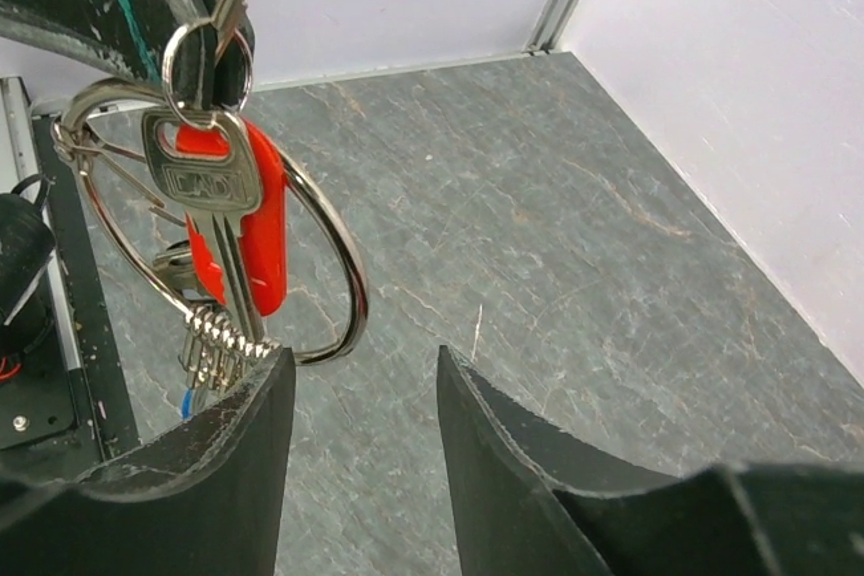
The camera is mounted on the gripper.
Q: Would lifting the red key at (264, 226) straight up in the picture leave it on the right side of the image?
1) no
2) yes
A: 1
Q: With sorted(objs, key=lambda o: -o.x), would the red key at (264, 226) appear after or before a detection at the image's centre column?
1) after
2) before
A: 1
